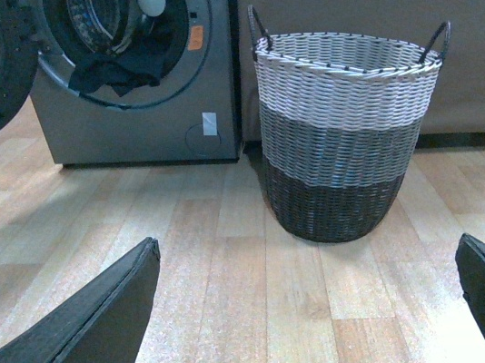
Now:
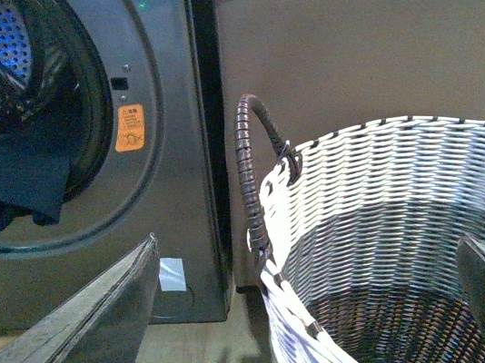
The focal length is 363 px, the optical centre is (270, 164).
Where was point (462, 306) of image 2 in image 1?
on the gripper
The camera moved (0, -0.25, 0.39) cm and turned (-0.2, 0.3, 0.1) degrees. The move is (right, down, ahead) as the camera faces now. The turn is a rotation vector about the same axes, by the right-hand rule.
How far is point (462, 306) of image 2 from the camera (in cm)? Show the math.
Match in image 1: it moves with the camera, so can't triangulate
Depth by eye ≈ 9.1 cm
